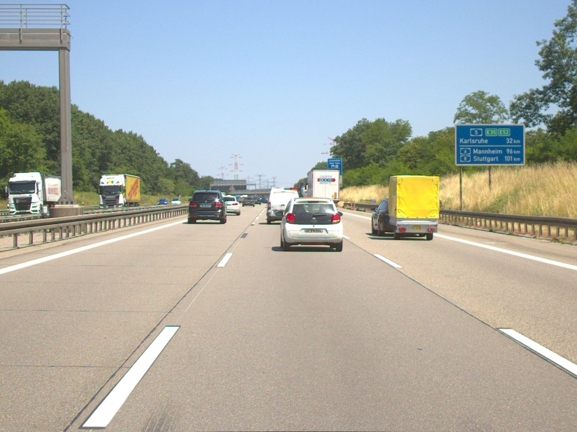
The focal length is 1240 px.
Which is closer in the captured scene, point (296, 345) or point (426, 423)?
point (426, 423)

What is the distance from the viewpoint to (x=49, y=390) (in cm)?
914

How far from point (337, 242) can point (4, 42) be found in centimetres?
2118

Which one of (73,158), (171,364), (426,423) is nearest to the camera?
(426,423)

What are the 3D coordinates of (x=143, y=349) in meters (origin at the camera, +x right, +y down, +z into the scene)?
(-1.37, 1.25, 11.63)

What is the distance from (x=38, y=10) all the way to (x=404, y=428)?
43.1 m

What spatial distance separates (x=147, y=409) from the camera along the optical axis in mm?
8530

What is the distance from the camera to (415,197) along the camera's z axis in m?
41.7

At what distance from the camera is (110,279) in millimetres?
20403

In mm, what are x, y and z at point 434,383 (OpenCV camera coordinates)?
(1149, 1315, 9764)

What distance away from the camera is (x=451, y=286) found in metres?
20.0

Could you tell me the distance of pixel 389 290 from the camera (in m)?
18.9

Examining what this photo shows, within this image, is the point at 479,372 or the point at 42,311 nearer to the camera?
the point at 479,372

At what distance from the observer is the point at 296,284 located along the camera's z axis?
790 inches

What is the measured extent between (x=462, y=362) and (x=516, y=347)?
142 cm

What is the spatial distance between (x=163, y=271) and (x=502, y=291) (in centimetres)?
685

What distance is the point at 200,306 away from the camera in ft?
52.7

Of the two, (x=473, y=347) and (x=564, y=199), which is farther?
(x=564, y=199)

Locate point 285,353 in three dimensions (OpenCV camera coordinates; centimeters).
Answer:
(-3, 127, 1150)

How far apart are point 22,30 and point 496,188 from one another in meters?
34.4

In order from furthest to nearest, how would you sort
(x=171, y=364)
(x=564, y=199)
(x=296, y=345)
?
(x=564, y=199), (x=296, y=345), (x=171, y=364)

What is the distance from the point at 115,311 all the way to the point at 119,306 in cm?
59

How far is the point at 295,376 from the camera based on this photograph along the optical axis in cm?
1008
